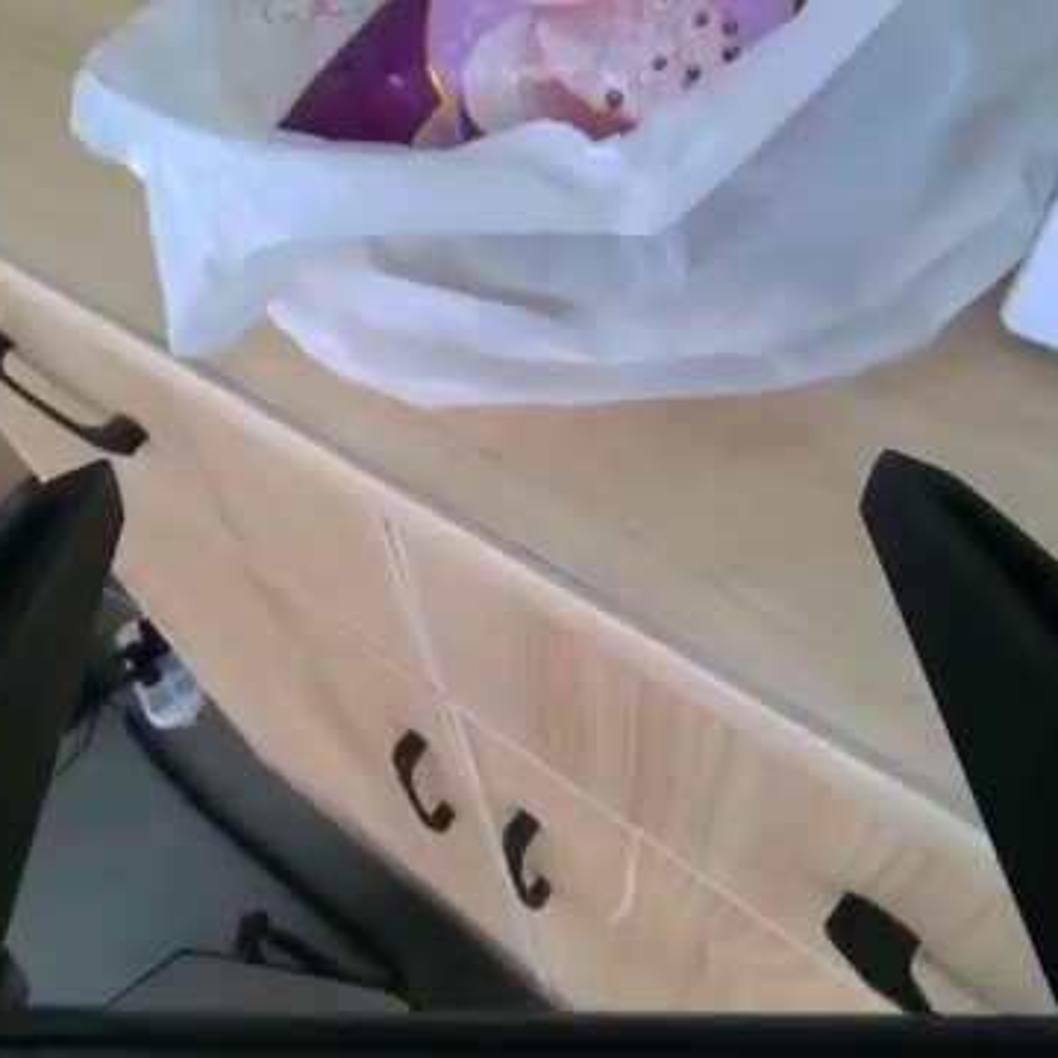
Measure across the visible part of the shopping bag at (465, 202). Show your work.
Actual size ≈ 21.9 cm
Endpoints: (148, 202), (1047, 202)
Size in the image = 1047 − 148 = 899 px
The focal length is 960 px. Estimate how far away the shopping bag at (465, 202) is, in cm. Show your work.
Distance = focal length × actual size ÷ size in the image = 960 × 21.9 ÷ 899 = 23.4 cm
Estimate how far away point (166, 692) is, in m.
1.265
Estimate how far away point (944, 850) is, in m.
0.213
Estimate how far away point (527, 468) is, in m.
0.268
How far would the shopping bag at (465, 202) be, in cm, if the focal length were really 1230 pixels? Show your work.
Distance = focal length × actual size ÷ size in the image = 1230 × 21.9 ÷ 899 = 30.0 cm
